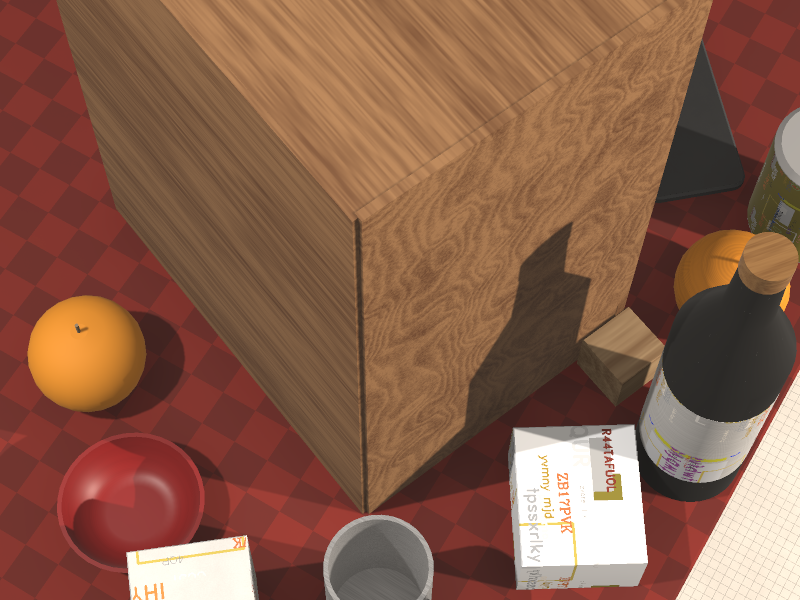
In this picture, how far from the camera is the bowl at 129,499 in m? 1.2
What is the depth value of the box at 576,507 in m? 1.2
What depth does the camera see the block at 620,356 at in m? 1.2
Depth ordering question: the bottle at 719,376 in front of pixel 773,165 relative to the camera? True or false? True
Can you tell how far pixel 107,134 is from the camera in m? 1.2
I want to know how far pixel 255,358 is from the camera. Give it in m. 1.2
